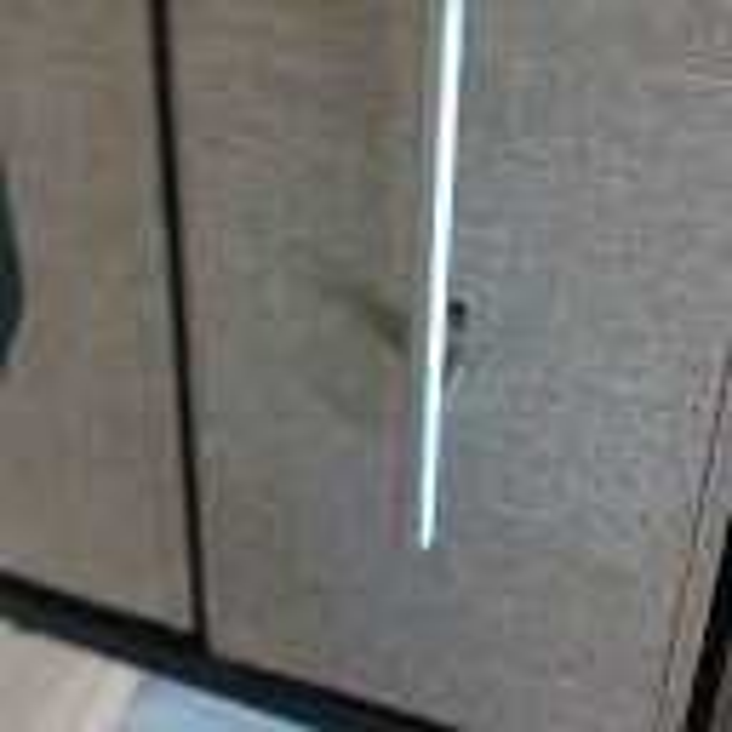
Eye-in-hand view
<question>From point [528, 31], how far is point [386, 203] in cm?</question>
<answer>Around 6.6cm.</answer>
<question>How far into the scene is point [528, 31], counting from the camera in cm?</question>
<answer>Its depth is about 22.1cm.</answer>
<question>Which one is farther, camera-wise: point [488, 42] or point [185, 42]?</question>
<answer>Point [185, 42], I'd say.</answer>
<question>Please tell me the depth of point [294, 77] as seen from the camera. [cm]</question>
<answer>25.2cm from the camera.</answer>
